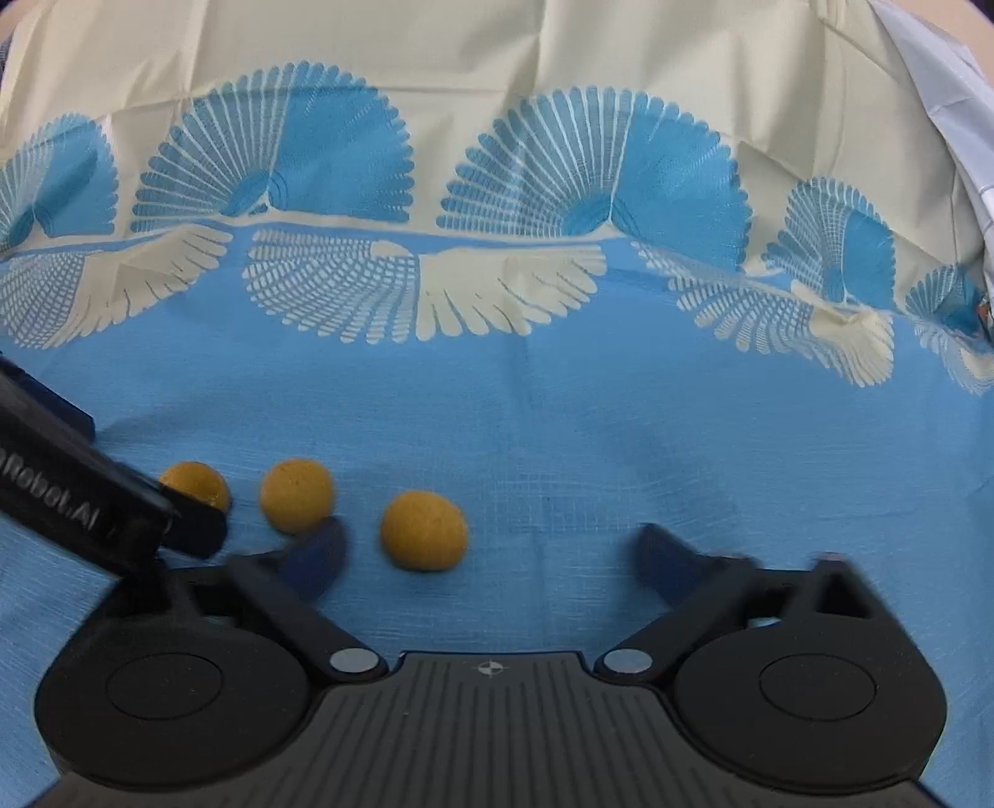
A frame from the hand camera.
Which way would a fan aimed from the similar speckled yellow fruit at (191, 478) at the tan-yellow round fruit at (422, 531) push the air, left or right as seen by the camera? right
If something were placed exactly halfway between the tan-yellow round fruit at (422, 531) and the similar speckled yellow fruit at (191, 478), would it appear to the right of the tan-yellow round fruit at (422, 531)? no
